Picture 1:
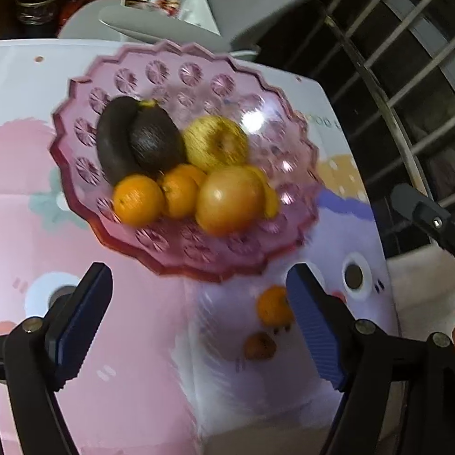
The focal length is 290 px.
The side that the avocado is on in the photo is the left.
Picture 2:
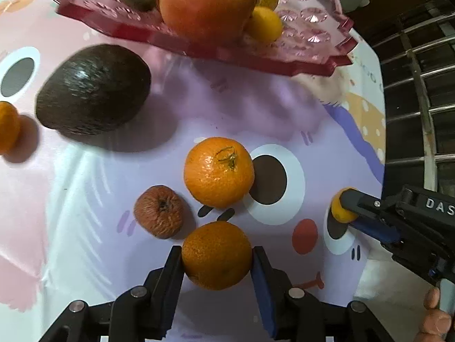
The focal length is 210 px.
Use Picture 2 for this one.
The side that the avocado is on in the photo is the left.
